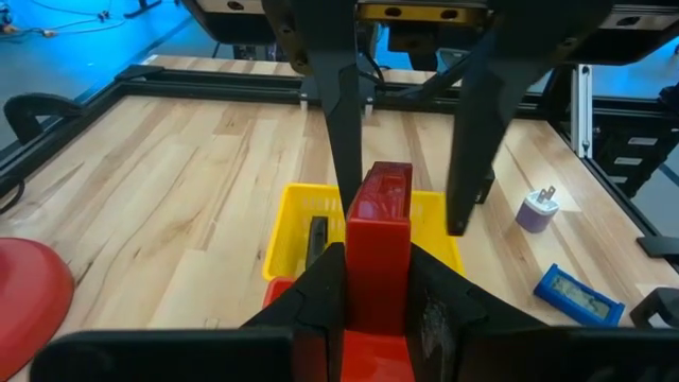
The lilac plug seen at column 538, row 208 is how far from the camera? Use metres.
around 0.363 metres

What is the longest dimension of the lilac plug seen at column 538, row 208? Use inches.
around 2.1 inches

